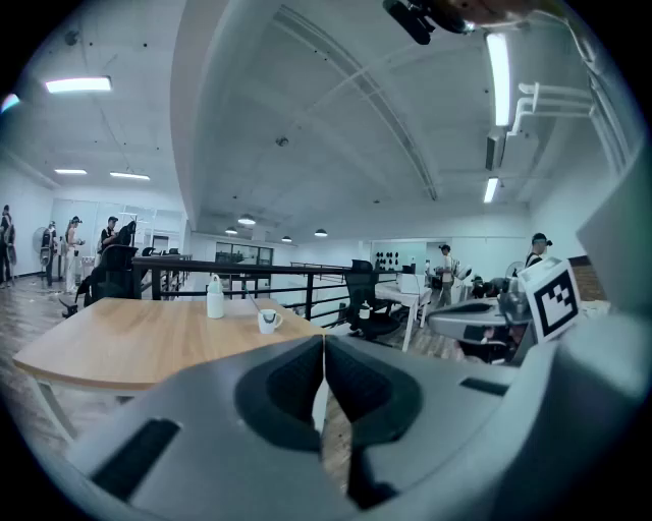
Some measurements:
what is distance of the surface at 428,140 to the camera
2.15m
The surface at 335,255 to the surface at 455,227, how far?
4.52m
The surface at 335,255 nearer to the lens than the surface at 390,170?
no
what is distance of the surface at 241,163 to the camera
3.25m
